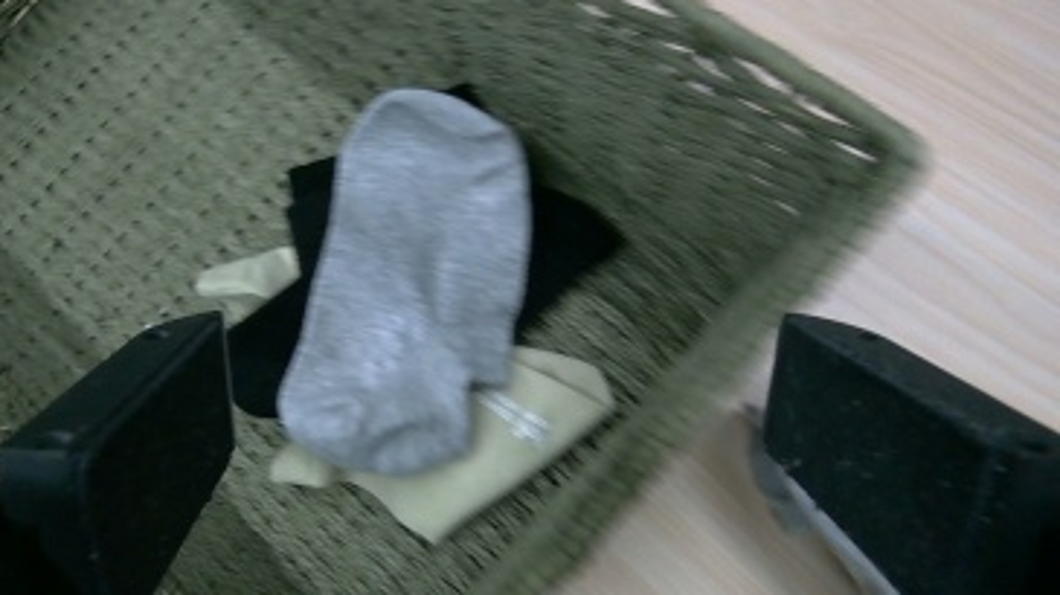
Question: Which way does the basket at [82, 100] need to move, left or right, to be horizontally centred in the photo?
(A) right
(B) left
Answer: A

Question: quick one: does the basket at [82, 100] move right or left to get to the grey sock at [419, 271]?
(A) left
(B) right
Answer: B

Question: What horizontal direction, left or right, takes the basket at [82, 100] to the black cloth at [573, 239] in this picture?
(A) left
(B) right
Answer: B

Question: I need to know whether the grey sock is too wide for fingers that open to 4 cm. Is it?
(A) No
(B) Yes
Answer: B

